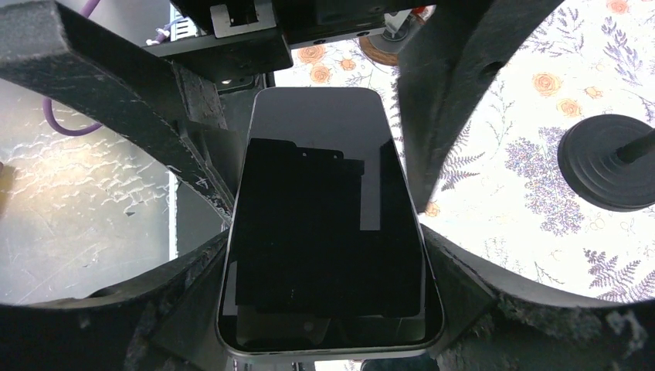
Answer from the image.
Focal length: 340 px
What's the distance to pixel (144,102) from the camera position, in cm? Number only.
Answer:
9
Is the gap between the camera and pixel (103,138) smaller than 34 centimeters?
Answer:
No
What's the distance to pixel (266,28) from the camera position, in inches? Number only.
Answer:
4
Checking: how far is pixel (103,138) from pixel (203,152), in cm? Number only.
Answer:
42
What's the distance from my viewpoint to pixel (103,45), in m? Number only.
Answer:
0.07
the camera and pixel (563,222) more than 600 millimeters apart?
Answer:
No
